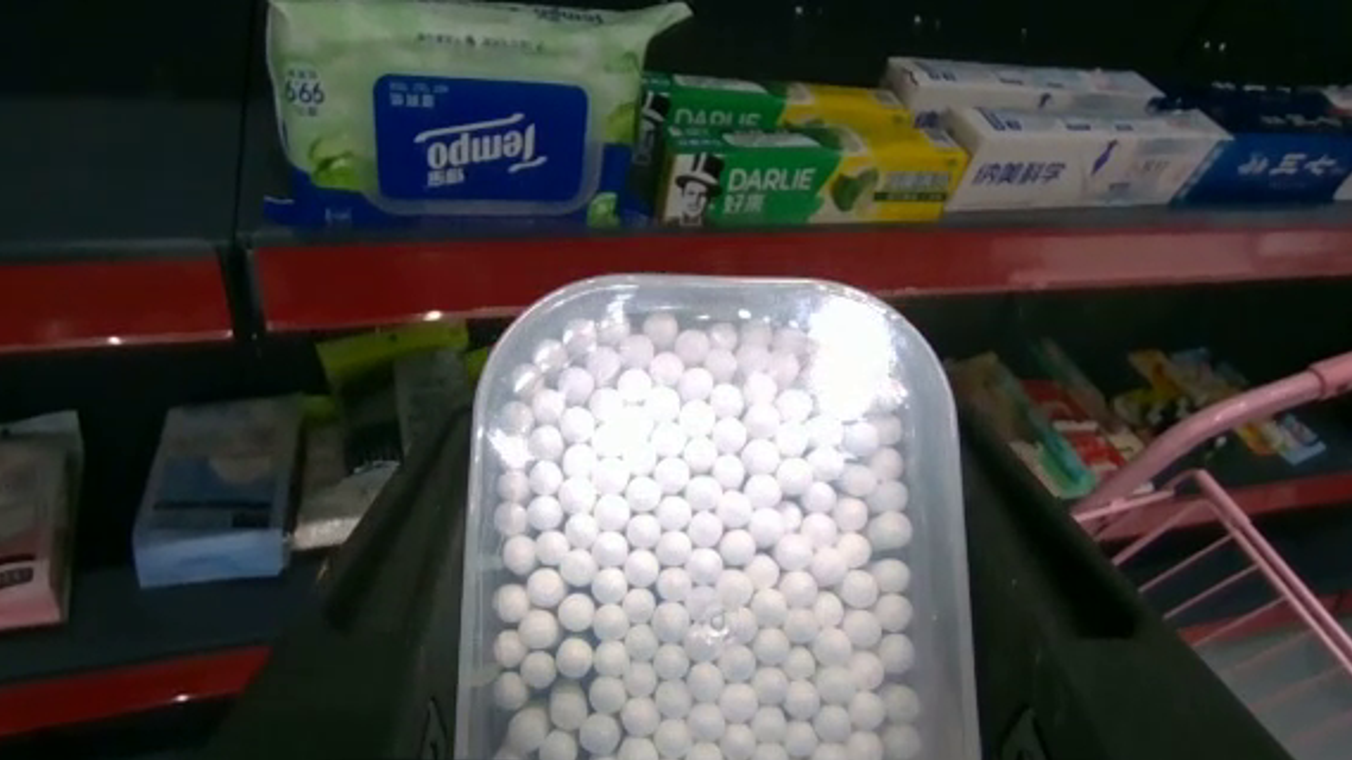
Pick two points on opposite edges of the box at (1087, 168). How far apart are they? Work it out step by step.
True span ~ 5.9 cm
Edges: (1087, 117), (1087, 205)
Apparent span = 205 - 117 = 88 px
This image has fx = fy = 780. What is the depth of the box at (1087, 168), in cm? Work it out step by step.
Distance = focal length * true span / apparent span = 780 * 5.9 / 88 = 52.3 cm
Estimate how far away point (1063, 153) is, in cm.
48.9
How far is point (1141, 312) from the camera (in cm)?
106.2
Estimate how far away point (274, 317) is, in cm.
38.4
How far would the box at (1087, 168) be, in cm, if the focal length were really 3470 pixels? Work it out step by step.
Distance = focal length * true span / apparent span = 3470 * 5.9 / 88 = 232.6 cm
